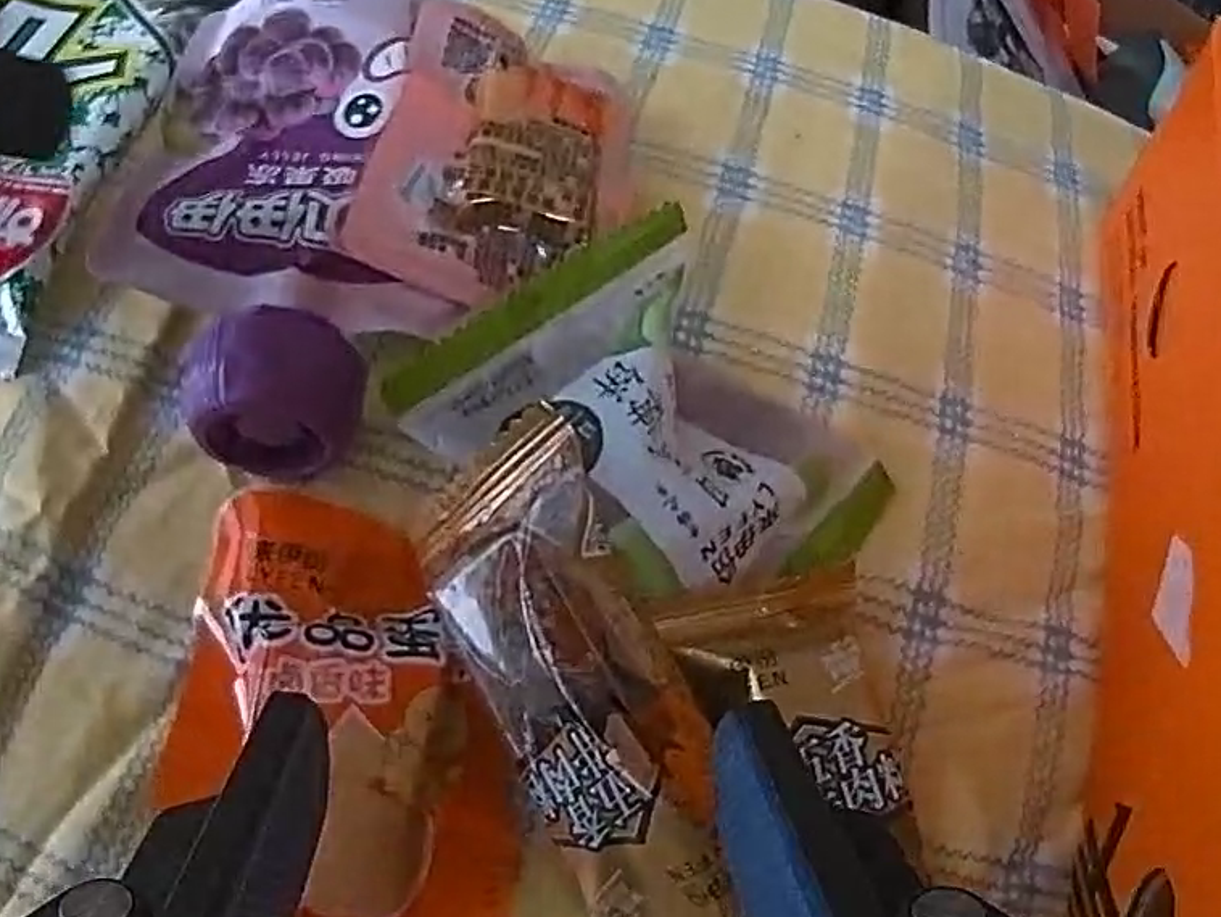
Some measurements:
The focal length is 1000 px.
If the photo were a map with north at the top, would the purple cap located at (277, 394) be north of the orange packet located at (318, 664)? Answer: yes
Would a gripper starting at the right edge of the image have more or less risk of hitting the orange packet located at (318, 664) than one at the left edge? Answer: less
